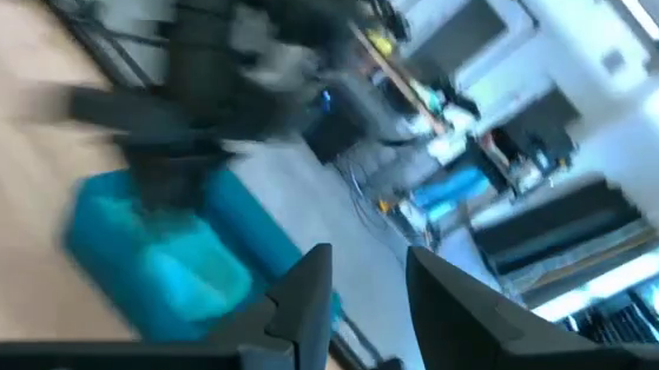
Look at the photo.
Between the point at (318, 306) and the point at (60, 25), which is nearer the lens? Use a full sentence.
Between the point at (60, 25) and the point at (318, 306), the one that comes first in depth is the point at (318, 306).
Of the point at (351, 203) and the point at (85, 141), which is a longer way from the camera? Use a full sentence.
Depth comparison of the point at (351, 203) and the point at (85, 141): the farther is the point at (351, 203).
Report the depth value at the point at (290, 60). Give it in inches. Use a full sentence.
In camera coordinates, the point at (290, 60) has a depth of 10.7 in.
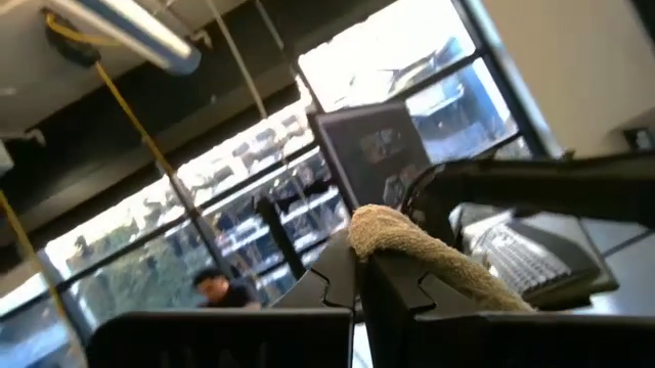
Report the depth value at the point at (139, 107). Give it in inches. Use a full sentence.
In camera coordinates, the point at (139, 107) has a depth of 122.1 in.
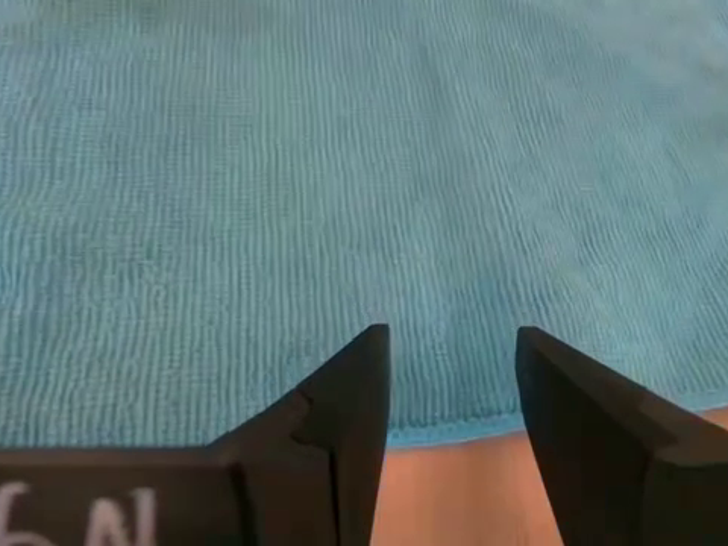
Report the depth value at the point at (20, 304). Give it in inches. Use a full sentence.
In camera coordinates, the point at (20, 304) has a depth of 4.7 in.
